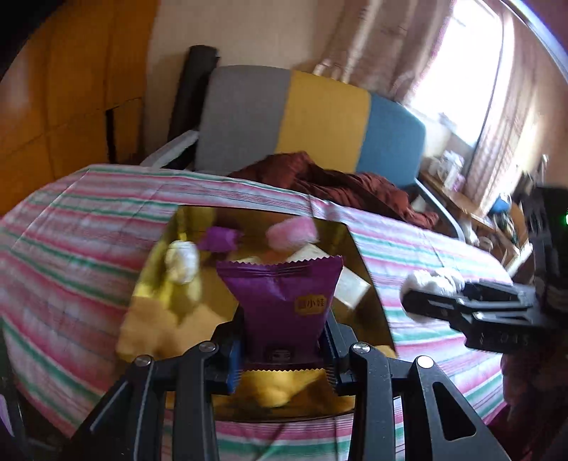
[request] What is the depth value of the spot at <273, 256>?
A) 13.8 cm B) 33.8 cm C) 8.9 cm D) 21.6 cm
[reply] B
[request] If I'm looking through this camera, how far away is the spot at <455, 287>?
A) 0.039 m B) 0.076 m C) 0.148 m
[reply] C
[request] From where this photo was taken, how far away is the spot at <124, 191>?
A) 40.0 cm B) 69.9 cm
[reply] A
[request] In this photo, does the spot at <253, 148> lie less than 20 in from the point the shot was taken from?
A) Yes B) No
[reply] B
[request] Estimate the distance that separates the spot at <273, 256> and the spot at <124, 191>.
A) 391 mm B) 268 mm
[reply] A
